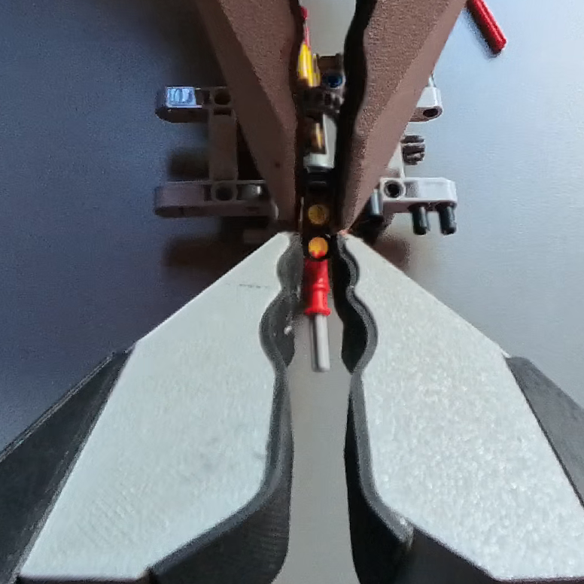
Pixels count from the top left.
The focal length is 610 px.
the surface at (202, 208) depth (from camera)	17 centimetres.
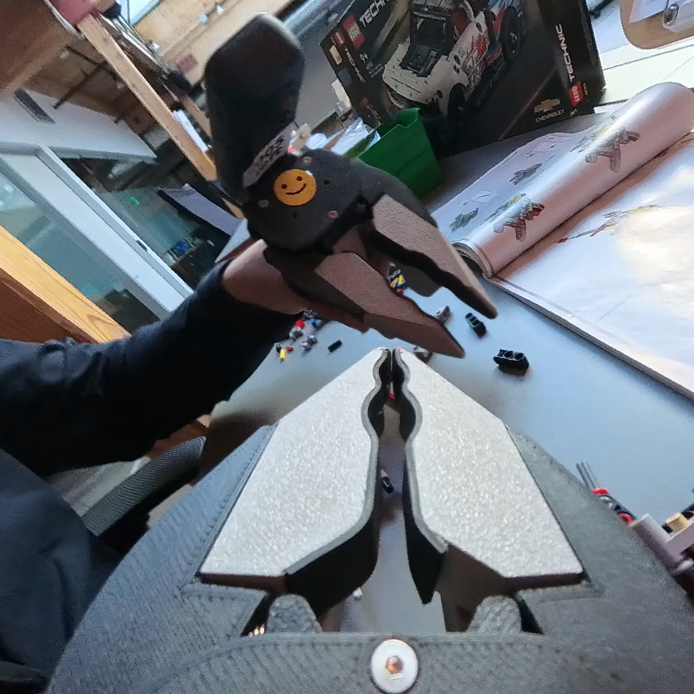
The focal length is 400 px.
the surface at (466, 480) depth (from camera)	8 centimetres.
